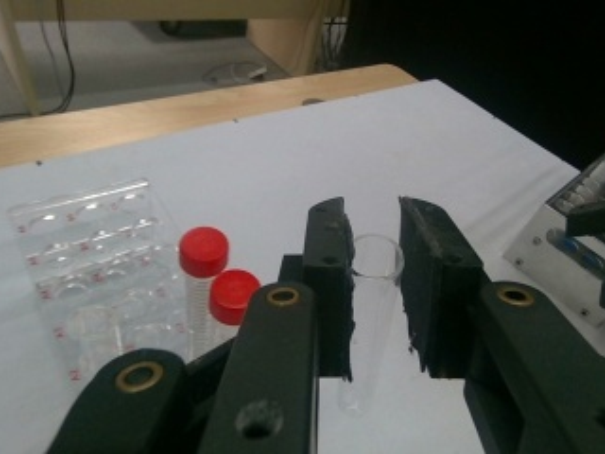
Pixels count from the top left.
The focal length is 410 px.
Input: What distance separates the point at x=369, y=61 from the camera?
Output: 1515 mm
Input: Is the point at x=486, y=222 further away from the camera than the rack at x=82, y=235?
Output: Yes
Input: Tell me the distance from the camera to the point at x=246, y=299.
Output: 163 mm
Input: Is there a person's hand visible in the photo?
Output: No, there isn't
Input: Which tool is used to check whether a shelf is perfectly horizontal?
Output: A spirit level
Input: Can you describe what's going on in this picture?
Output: A black gripper is positioned around a clear tube over a white work surface. To the left are two tubes with red lids and a clear plastic tray with rounded wells, and part of a metal device shows at the right edge. A wooden table edge and some cables on the floor can be seen in the background.
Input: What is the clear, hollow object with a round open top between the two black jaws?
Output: A clear test tube
